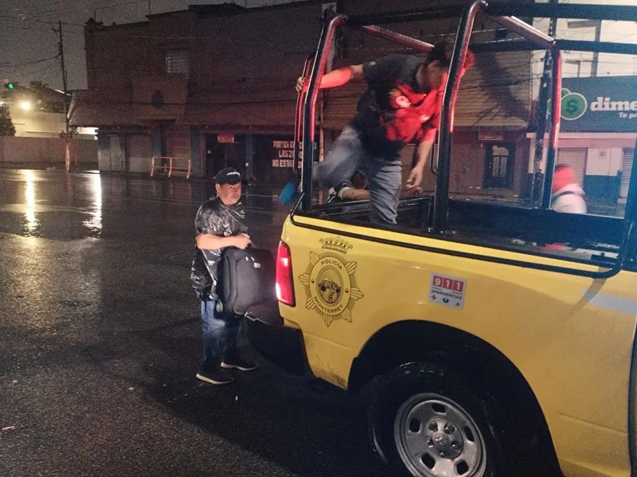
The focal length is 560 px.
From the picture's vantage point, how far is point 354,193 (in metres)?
5.76

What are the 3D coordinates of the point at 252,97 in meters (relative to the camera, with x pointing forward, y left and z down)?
(30.07, 3.59, -7.64)

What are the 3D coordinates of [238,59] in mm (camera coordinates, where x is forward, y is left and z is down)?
(31341, 4504, -10140)

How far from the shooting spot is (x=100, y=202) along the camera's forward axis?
56.4 feet

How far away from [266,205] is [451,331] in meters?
15.7

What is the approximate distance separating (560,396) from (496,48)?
2873mm

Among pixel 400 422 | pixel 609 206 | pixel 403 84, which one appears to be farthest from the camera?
pixel 609 206

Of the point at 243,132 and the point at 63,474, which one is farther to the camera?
the point at 243,132

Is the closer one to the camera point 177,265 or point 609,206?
point 177,265

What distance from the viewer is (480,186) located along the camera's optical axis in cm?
2524

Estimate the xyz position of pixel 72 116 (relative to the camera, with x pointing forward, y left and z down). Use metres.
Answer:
(37.85, 16.77, -8.35)

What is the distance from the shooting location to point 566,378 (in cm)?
233

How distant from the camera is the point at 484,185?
82.6 feet

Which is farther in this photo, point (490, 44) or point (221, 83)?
point (221, 83)

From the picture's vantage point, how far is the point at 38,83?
6237cm

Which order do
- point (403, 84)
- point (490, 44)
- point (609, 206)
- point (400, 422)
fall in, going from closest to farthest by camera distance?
point (400, 422)
point (403, 84)
point (490, 44)
point (609, 206)

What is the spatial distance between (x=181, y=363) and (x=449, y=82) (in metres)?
3.39

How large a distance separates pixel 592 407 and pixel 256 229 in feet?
33.6

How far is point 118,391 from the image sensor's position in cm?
426

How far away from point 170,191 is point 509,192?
14510 millimetres

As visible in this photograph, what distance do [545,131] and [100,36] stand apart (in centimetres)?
3893

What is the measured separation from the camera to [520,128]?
22.6 m

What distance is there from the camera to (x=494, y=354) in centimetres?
257
